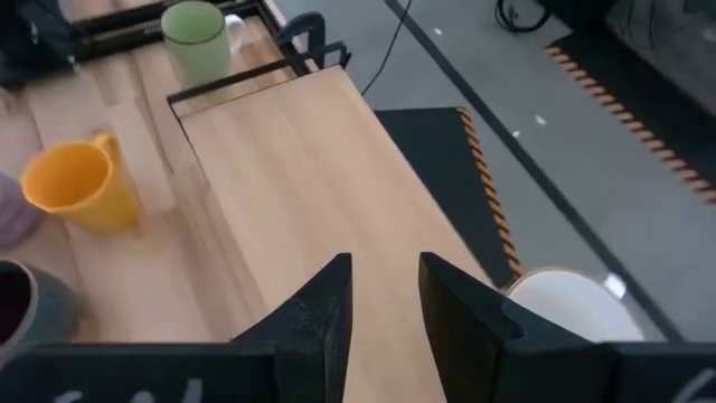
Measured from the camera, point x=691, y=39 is 1.886 meters away.
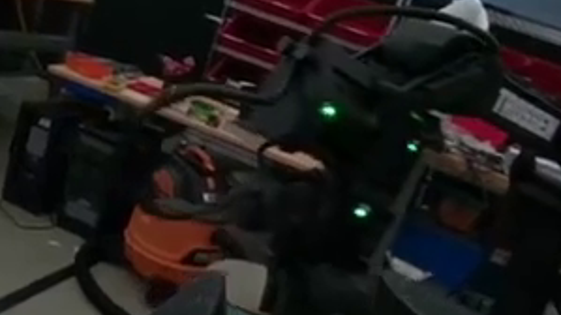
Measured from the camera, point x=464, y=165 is 2.571 meters away.
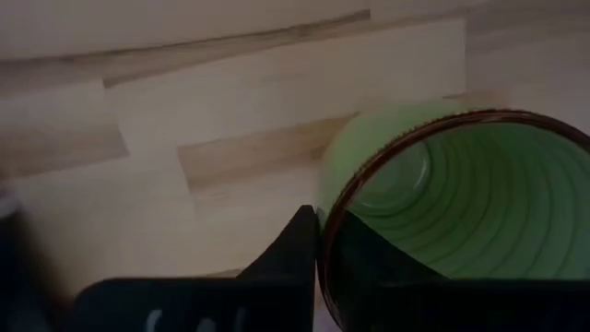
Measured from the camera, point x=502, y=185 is 0.121 meters away.
